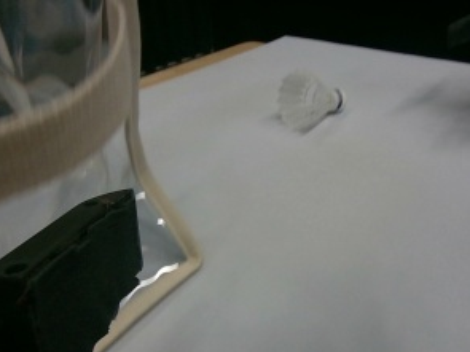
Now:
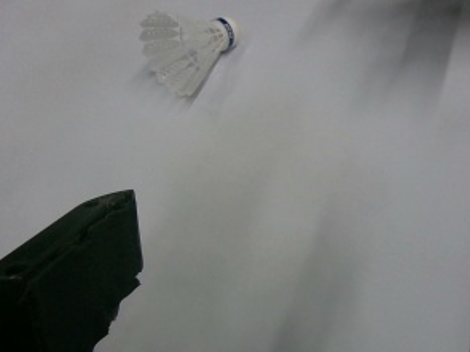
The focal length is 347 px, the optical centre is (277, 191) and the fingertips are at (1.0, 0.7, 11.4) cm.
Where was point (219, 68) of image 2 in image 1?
[326, 121]
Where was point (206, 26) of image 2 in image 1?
[326, 88]
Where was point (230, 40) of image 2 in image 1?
[338, 105]
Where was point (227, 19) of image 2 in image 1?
[341, 92]
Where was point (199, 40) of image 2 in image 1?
[320, 97]
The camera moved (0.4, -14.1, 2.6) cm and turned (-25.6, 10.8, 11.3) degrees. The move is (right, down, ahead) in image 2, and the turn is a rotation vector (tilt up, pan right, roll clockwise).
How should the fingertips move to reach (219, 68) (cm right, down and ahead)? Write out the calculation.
Match in image 1: (326, 121)
Lens distortion: small
Corrected for the turn = (326, 121) rotated by (25.6, -10.8, -11.3) degrees = (227, -73)
Parallax in y = -73 − 68 = -141 px
Pixels from centre = -73 − 191 = -264 px
Depth = (focal length × move down − pixels from centre × move ahead) / parallax = (347 × (-14.1) − (-264) × 2.6) / (-141) = (-4892.7 − (-686.4)) / (-141) = -4206.3 / (-141) = 29.8 cm
Right of the camera = (x − centre x) × depth / focal length = (219 − 277) × 29.8 / 347 = -5.0 cm
Down from the camera = (y − centre y) × depth / focal length = (68 − 191) × 29.8 / 347 = -10.6 cm
From the fingertips = (right, down, depth) − fingertips = (-5.0, -10.6, 29.8) − (1.0, 0.7, 11.4) = (-6.0, -11.3, 18.4) cm
Would the fingertips close on that exact spot? no
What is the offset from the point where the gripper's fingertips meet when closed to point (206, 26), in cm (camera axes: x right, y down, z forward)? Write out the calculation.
Match in image 1: (326, 88)
Lens distortion: small
Corrected for the turn = (326, 88) rotated by (25.6, -10.8, -11.3) degrees = (218, -125)
Parallax in y = -125 − 26 = -151 px
Pixels from centre = -125 − 191 = -316 px
Depth = (focal length × move down − pixels from centre × move ahead) / parallax = (347 × (-14.1) − (-316) × 2.6) / (-151) = (-4892.7 − (-821.6)) / (-151) = -4071.1 / (-151) = 27.0 cm
Right of the camera ≈ -5.6 cm
Down from the camera ≈ -13.0 cm
From the fingertips = (right, down, depth) − fingertips = (-5.6, -13.0, 27.0) − (1.0, 0.7, 11.4) = (-6.6, -13.7, 15.6) cm
Would the fingertips close on that exact spot? no
